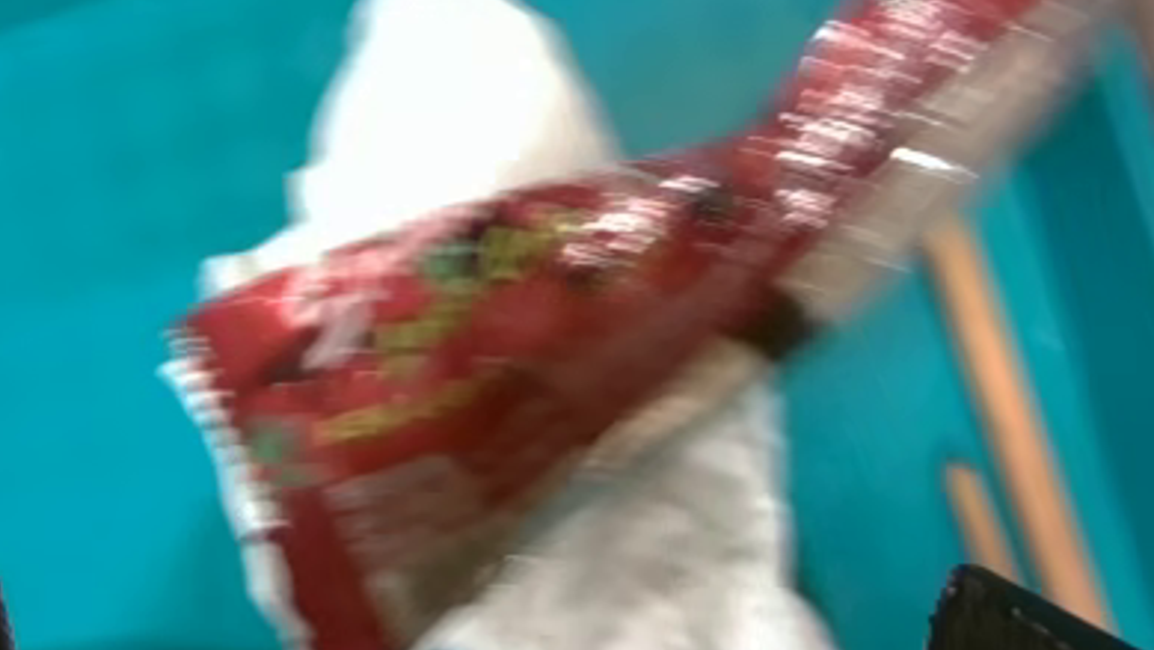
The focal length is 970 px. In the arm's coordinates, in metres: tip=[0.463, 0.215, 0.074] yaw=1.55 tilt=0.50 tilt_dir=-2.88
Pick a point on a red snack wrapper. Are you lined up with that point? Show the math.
Red snack wrapper: pixel (416, 372)
Going straight down, the gripper lands at: (487, 564)
Offset right in the image ≈ -0.012 m
Offset up in the image ≈ 0.022 m
Image right, in the arm's axes = (cos(yaw), sin(yaw)) = (cos(1.55), sin(1.55)) = (0.021, 1.000)
Image up, in the arm's axes = (-sin(yaw), cos(yaw)) = (-1.000, 0.021)
Move = offset right * image right + offset up * image up = -0.012 * (0.021, 1.000) + 0.022 * (-1.000, 0.021) = (-0.022, -0.012) m
Goal = tip + move = (0.463, 0.215) + (-0.022, -0.012) = (0.441, 0.203) m
Distance to move = sqrt((-0.022)^2 + (-0.012)^2) = 0.025 m
Lined up (within 0.02 m)? 0.025 >= 0.02, so no
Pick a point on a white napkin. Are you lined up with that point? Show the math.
White napkin: pixel (645, 621)
Going straight down, the gripper lands at: (487, 564)
Offset right in the image ≈ 0.019 m
Offset up in the image ≈ -0.017 m
Image right, in the arm's axes = (cos(yaw), sin(yaw)) = (cos(1.55), sin(1.55)) = (0.021, 1.000)
Image up, in the arm's axes = (-sin(yaw), cos(yaw)) = (-1.000, 0.021)
Move = offset right * image right + offset up * image up = 0.019 * (0.021, 1.000) + (-0.017) * (-1.000, 0.021) = (0.017, 0.019) m
Goal = tip + move = (0.463, 0.215) + (0.017, 0.019) = (0.480, 0.234) m
Distance to move = sqrt(0.017^2 + 0.019^2) = 0.025 m
Lined up (within 0.02 m)? 0.025 >= 0.02, so no
